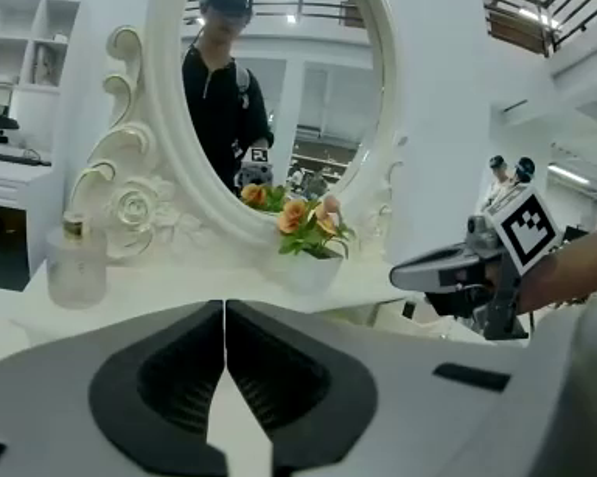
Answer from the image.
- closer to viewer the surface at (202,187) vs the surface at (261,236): the surface at (202,187)
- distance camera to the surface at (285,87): 2611 mm
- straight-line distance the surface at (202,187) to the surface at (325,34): 3213 mm
